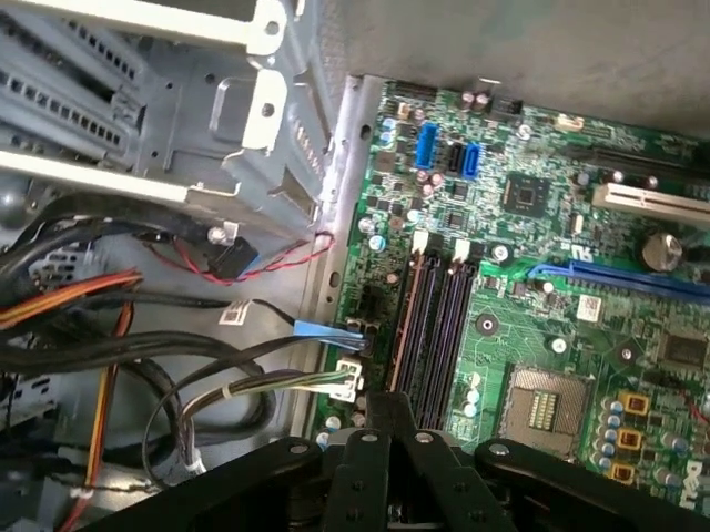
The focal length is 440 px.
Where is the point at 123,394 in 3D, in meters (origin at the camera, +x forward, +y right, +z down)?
(0.249, -0.133, 0.071)

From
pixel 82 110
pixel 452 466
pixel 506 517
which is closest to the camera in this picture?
pixel 506 517

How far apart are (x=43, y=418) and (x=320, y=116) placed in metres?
0.22

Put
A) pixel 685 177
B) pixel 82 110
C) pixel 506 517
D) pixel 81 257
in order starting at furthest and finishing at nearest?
pixel 81 257 > pixel 685 177 > pixel 82 110 > pixel 506 517

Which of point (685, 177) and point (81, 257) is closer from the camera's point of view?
point (685, 177)

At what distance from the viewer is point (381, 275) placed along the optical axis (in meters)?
0.23

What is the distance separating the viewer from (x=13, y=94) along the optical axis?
16.3 centimetres

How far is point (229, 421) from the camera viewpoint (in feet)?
0.82

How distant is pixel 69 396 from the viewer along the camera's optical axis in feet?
0.83

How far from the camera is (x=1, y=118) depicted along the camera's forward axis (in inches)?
6.27

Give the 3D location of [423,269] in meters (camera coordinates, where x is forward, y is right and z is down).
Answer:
(0.227, 0.035, 0.000)

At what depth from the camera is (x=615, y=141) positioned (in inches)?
9.13

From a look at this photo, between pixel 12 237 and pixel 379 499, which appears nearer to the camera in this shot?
pixel 379 499

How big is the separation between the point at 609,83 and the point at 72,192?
234mm

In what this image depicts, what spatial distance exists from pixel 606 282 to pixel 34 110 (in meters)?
0.27

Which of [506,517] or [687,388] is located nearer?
[506,517]

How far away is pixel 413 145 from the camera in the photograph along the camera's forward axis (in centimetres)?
23.4

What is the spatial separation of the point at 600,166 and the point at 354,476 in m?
0.21

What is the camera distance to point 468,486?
0.284ft

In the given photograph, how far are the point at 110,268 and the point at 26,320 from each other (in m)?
0.07

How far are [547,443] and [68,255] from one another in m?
0.28

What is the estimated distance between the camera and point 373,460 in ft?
0.32

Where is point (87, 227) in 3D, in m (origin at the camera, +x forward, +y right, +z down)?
(0.148, -0.092, -0.015)
